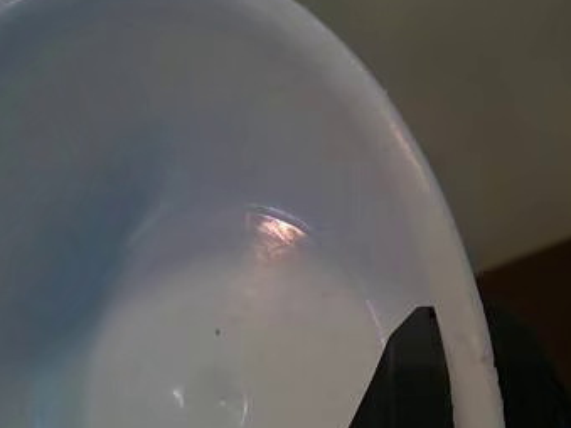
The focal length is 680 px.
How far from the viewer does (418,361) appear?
0.254ft

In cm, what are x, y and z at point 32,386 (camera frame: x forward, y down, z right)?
(15.1, 3.7, -5.3)

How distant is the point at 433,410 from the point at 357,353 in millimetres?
41

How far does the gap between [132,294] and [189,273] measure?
0.58 inches

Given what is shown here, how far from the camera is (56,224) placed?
14.5 centimetres

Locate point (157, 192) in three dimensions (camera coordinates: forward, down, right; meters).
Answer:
(0.137, -0.004, -0.024)

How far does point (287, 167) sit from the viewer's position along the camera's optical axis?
0.116 metres

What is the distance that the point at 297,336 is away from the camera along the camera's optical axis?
0.122 metres

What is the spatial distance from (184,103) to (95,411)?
6.7 centimetres

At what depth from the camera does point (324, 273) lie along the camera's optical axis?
11.9 centimetres

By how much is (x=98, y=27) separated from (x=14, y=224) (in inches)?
1.99

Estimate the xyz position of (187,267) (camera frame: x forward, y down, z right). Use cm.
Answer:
(13.7, 1.0, -1.9)

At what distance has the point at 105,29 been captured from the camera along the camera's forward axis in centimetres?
11.6

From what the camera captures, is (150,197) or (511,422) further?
(150,197)

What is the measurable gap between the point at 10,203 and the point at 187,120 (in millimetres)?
45

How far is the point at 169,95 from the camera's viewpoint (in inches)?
4.85

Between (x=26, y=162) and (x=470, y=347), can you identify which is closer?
(x=470, y=347)

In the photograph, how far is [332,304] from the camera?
0.117m

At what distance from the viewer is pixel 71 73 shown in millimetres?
127

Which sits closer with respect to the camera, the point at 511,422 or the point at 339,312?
the point at 511,422
